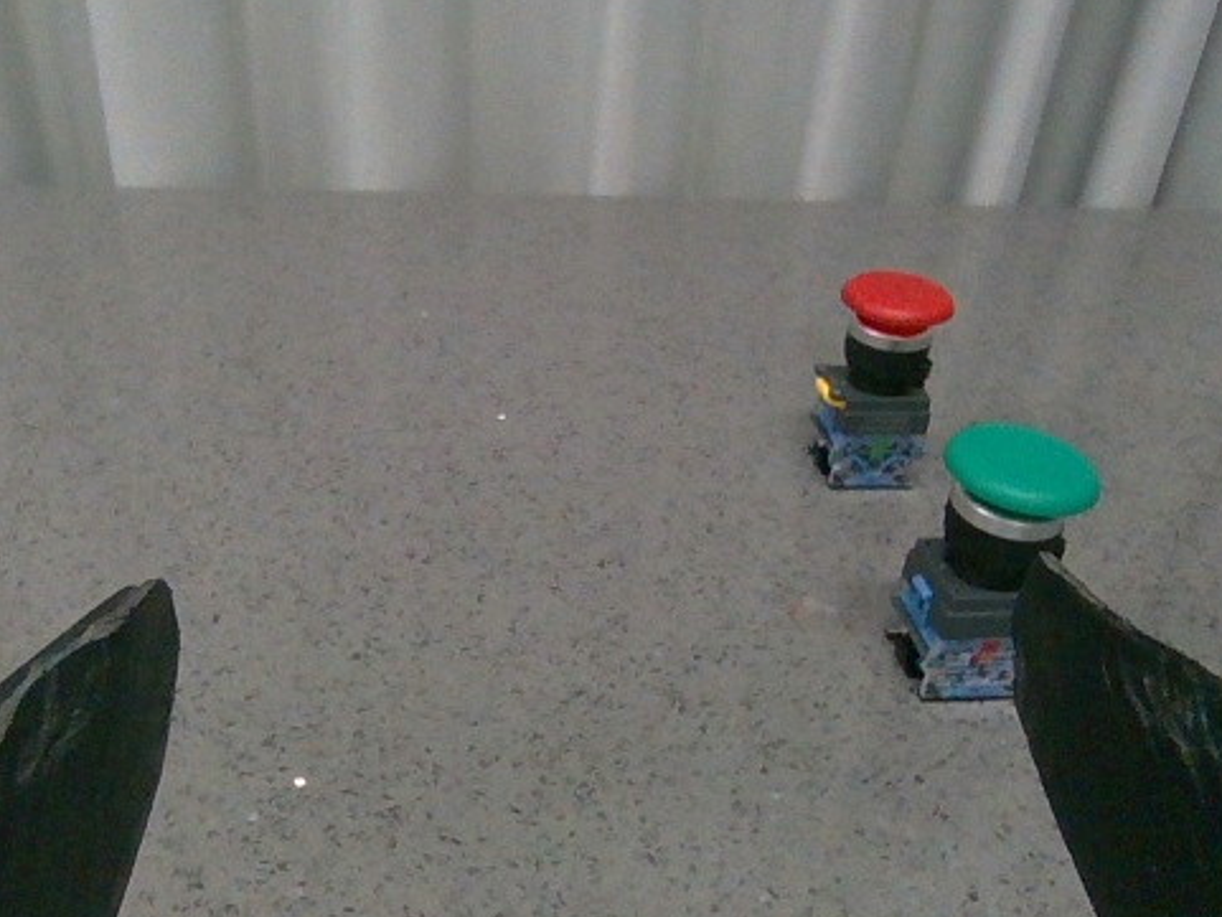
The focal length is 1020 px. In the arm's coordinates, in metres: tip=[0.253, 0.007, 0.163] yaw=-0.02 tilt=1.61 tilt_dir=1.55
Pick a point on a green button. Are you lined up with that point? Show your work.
Green button: pixel (1012, 466)
Going straight down, the gripper lands: below the picture
Error right in the picture ≈ 0.130 m
Error up in the picture ≈ 0.143 m
Picture right, in the arm's axes = (cos(yaw), sin(yaw)) = (cos(-0.02), sin(-0.02)) = (1.000, -0.020)
Picture up, in the arm's axes = (-sin(yaw), cos(yaw)) = (0.020, 1.000)
Move = error right * picture right + error up * picture up = 0.130 * (1.000, -0.020) + 0.143 * (0.020, 1.000) = (0.133, 0.140) m
Goal = tip + move = (0.253, 0.007) + (0.133, 0.140) = (0.386, 0.147) m
Length of the move = sqrt(0.133^2 + 0.140^2) = 0.193 m
Lined up (within 0.02 m)? 0.193 >= 0.02, so no
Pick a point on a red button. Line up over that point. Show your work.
Red button: pixel (895, 301)
Going straight down, the gripper lands: below the picture
Error right in the picture ≈ 0.136 m
Error up in the picture ≈ 0.247 m
Picture right, in the arm's axes = (cos(yaw), sin(yaw)) = (cos(-0.02), sin(-0.02)) = (1.000, -0.020)
Picture up, in the arm's axes = (-sin(yaw), cos(yaw)) = (0.020, 1.000)
Move = error right * picture right + error up * picture up = 0.136 * (1.000, -0.020) + 0.247 * (0.020, 1.000) = (0.141, 0.244) m
Goal = tip + move = (0.253, 0.007) + (0.141, 0.244) = (0.394, 0.251) m
Length of the move = sqrt(0.141^2 + 0.244^2) = 0.282 m
Lined up already (within 0.02 m)? 0.282 >= 0.02, so no
